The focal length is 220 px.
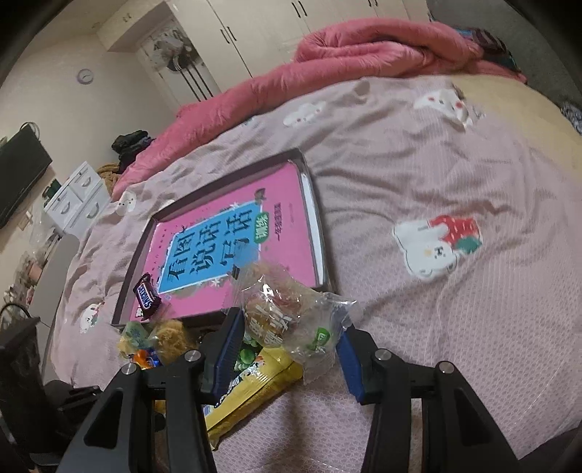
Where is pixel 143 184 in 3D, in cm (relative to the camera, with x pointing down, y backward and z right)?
(-20.2, -52.0, -41.7)

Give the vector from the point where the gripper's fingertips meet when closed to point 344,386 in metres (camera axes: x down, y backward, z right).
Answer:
(0.055, -0.003, 0.038)

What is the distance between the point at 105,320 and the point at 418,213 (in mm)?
466

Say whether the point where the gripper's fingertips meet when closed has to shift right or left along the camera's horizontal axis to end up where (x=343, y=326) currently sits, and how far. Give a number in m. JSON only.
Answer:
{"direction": "right", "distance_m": 0.027}

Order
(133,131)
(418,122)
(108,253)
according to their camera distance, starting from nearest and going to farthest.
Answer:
(418,122)
(108,253)
(133,131)

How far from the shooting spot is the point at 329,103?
0.37m

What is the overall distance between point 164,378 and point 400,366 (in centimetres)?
8.8

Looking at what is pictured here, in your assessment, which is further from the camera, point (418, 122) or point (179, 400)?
point (418, 122)

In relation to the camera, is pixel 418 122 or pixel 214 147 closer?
pixel 418 122

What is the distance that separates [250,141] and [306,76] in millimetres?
374

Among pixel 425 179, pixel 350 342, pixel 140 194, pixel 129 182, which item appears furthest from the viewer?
pixel 129 182

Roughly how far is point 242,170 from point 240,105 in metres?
0.44

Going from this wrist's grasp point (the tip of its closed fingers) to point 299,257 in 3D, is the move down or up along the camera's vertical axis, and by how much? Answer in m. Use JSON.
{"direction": "up", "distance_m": 0.033}

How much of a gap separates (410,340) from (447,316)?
3.5 centimetres

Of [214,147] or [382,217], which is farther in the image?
[214,147]

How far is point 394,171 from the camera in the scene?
224 mm

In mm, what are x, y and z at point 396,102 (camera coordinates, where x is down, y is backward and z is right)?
(-280, -307, 200)

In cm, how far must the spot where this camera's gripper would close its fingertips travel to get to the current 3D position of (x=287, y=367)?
4.9

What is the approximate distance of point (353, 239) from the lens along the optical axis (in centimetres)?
20.5

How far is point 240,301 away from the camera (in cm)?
12.3

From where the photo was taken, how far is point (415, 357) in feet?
0.39

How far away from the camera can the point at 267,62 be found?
173.8 cm

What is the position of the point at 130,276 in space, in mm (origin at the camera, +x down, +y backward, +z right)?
(36, -292, -254)

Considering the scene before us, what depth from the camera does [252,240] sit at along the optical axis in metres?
0.26

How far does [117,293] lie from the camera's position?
333 millimetres

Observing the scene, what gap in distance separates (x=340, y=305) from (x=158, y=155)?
797 mm

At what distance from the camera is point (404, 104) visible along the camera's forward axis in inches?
11.89
